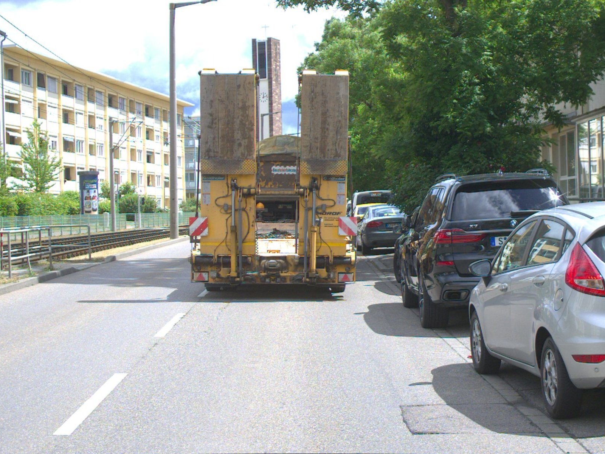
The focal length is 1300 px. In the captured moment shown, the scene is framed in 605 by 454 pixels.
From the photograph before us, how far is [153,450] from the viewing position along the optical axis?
8.07m

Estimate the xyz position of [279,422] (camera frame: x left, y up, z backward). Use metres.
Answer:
(0.16, -1.35, -9.02)

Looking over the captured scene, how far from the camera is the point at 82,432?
8.59 metres

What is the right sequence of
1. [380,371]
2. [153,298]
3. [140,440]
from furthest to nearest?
1. [153,298]
2. [380,371]
3. [140,440]

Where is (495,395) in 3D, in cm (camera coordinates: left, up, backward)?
(-153, -132, -1025)

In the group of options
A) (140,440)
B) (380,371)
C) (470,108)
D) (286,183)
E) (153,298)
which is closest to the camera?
(140,440)

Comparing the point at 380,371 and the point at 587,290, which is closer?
the point at 587,290

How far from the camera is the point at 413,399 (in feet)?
33.3

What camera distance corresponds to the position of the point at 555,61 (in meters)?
28.5

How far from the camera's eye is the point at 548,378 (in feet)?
30.1

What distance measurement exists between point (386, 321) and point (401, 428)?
7630 mm

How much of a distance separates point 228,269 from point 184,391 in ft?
30.2

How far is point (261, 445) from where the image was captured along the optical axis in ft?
27.2

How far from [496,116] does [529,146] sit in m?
1.26

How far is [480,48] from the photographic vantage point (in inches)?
1057

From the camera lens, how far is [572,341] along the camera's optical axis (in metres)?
8.55

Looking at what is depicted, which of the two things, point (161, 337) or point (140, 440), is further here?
point (161, 337)

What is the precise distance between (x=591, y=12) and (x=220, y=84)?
11099 mm

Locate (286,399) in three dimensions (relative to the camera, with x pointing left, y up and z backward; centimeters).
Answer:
(13, -133, -1008)

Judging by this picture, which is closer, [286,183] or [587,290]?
[587,290]

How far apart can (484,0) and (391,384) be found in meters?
23.8

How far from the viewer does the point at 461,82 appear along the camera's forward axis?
91.2ft

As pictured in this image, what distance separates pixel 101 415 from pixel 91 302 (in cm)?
995
